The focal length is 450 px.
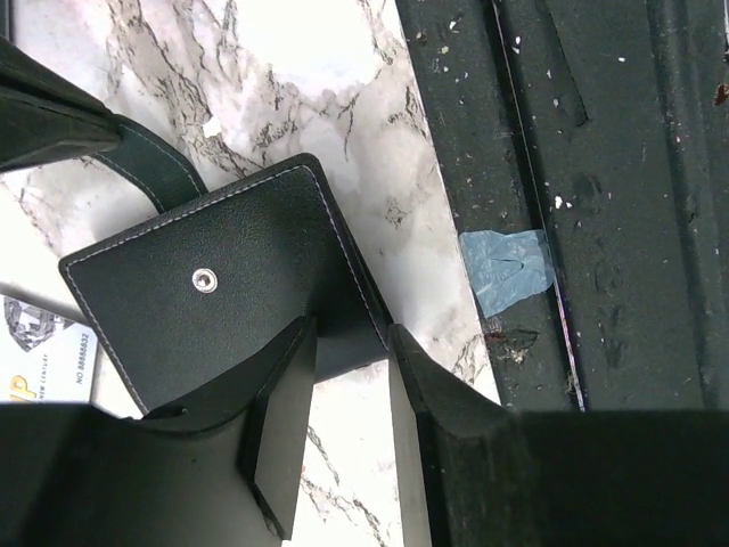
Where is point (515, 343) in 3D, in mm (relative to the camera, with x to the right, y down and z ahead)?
(61, 27, 184)

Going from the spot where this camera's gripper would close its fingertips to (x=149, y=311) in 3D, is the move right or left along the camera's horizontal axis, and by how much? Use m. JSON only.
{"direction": "left", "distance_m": 0.070}

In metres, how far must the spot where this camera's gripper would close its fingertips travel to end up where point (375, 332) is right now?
0.009

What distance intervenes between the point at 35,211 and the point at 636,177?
0.730 feet

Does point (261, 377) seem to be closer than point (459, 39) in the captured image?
Yes

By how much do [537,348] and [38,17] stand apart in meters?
0.22

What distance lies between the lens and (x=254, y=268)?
0.15 m

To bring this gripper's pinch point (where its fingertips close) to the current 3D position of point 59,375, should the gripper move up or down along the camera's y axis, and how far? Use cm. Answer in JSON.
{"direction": "down", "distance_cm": 2.3}

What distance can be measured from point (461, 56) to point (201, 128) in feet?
0.31

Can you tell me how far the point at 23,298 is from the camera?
0.19 metres

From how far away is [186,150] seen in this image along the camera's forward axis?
16.1cm

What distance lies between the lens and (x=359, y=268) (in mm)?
143

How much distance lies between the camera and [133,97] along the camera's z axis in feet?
0.52

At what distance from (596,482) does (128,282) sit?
15.8 cm

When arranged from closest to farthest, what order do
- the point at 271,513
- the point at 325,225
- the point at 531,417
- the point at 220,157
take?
the point at 531,417, the point at 271,513, the point at 325,225, the point at 220,157

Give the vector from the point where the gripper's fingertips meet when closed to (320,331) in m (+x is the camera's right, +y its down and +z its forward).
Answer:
(-0.010, -0.001, 0.003)

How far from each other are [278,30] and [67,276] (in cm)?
11.1

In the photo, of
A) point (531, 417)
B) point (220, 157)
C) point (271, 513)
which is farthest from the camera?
point (220, 157)

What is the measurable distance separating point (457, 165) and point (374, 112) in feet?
0.13

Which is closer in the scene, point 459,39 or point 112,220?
point 459,39

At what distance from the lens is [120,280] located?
0.15 meters

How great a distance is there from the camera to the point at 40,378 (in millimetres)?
193

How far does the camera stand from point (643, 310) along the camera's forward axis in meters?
0.16

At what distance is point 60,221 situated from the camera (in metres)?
0.17

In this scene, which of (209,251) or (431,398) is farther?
(209,251)

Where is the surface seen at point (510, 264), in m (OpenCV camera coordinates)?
(0.056, -0.005, 0.173)

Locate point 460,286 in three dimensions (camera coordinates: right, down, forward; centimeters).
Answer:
(3.4, 0.3, 16.2)
